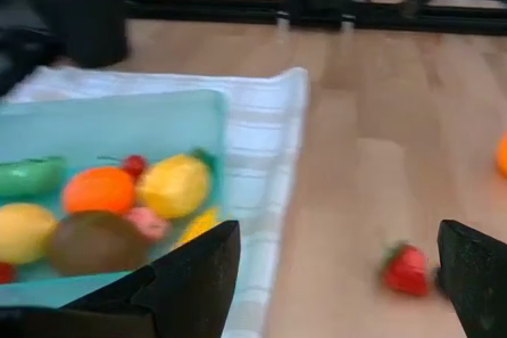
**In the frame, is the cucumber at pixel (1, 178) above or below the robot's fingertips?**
above

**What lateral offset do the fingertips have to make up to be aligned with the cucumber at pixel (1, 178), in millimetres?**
left by 260 millimetres

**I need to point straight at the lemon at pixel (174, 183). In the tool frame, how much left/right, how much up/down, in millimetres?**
left by 108 millimetres, down by 44 millimetres

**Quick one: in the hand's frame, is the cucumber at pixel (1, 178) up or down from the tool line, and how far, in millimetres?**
down by 49 millimetres

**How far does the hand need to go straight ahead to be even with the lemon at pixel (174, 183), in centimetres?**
about 15.9 centimetres

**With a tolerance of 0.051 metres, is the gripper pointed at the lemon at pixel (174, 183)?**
no

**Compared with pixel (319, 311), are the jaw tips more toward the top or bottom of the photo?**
top

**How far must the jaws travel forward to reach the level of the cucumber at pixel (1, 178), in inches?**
about 7.2 inches

